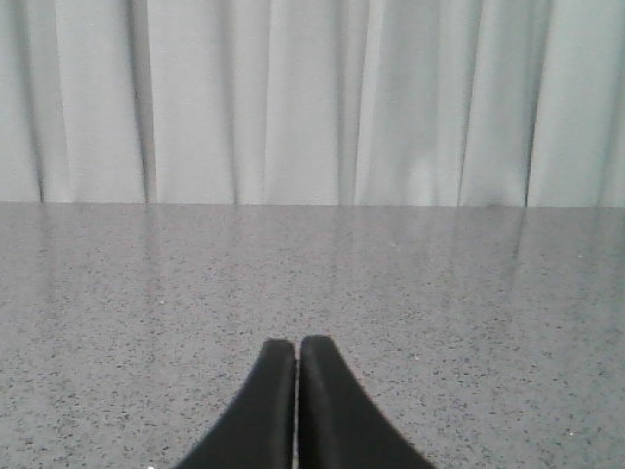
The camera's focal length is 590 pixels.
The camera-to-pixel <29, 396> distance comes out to three hundred forty-six millimetres.
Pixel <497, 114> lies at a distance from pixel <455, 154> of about seventy-one millimetres.
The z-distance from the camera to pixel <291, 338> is four hundred twenty-three millimetres.
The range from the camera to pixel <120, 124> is seven hundred thirty millimetres.
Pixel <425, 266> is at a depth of five hundred seventy-four millimetres.
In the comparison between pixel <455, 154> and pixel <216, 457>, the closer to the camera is pixel <216, 457>.
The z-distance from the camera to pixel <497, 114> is seven hundred sixty-one millimetres.
